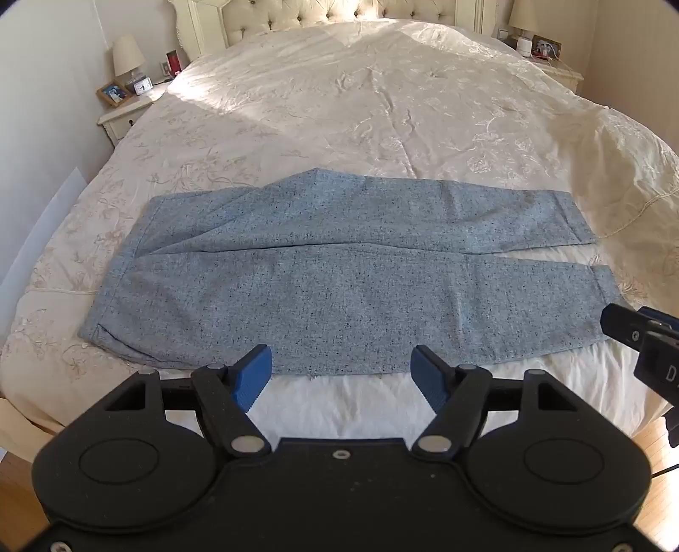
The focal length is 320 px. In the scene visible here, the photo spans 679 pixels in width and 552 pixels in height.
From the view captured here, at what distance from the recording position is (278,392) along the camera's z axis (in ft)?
1.109

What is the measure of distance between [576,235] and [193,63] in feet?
6.028

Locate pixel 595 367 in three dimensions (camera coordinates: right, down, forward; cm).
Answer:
(34.3, 12.0, 31.5)

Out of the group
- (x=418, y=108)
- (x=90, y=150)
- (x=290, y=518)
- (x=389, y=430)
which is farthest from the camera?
(x=90, y=150)

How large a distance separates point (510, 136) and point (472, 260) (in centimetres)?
44.1

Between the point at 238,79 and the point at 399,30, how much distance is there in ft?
2.656

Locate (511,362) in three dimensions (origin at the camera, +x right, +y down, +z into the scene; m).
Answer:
(0.205, 0.102, 0.336)

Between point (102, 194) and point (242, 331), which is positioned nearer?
point (242, 331)

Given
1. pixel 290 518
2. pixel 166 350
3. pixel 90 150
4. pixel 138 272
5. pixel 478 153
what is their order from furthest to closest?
pixel 90 150
pixel 478 153
pixel 138 272
pixel 166 350
pixel 290 518

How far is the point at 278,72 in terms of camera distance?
102.0 centimetres

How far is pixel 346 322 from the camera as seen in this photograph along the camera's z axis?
39.0 cm

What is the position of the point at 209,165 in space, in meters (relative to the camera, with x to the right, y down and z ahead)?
(-0.296, -0.250, 0.622)

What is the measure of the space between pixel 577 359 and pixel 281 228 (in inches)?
18.40

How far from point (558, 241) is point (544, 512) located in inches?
21.21

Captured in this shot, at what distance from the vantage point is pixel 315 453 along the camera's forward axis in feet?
0.191

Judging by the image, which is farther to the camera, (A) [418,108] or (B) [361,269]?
(A) [418,108]

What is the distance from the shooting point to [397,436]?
30.5cm

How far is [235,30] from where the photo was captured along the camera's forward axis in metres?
1.326

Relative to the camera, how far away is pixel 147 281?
0.433 metres

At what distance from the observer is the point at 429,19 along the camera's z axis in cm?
134.8

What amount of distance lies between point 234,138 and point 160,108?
0.601 meters

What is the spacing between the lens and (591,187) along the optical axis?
0.505 metres

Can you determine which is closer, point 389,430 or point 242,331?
point 389,430
